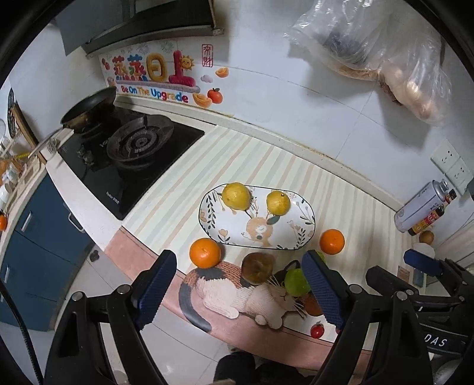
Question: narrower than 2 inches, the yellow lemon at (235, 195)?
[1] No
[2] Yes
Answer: [1]

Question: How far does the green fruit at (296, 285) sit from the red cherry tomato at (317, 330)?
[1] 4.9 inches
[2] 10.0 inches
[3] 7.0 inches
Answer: [1]

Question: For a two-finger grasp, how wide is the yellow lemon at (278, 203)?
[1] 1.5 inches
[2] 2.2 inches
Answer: [2]

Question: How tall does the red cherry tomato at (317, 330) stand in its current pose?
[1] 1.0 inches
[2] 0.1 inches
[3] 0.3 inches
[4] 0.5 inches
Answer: [1]

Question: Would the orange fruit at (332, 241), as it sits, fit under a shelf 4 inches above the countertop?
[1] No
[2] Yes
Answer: [2]

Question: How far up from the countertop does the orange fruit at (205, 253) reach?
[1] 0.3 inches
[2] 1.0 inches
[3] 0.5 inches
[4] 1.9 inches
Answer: [4]

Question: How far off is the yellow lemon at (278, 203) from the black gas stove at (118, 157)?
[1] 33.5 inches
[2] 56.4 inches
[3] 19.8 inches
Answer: [3]

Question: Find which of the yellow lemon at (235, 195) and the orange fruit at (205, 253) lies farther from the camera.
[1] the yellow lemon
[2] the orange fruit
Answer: [1]

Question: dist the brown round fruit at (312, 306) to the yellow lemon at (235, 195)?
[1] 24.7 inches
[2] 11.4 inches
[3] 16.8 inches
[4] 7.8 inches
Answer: [2]

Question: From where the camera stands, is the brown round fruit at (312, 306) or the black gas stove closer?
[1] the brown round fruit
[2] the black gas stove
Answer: [1]

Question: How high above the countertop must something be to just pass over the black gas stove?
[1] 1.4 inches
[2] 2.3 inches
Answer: [2]

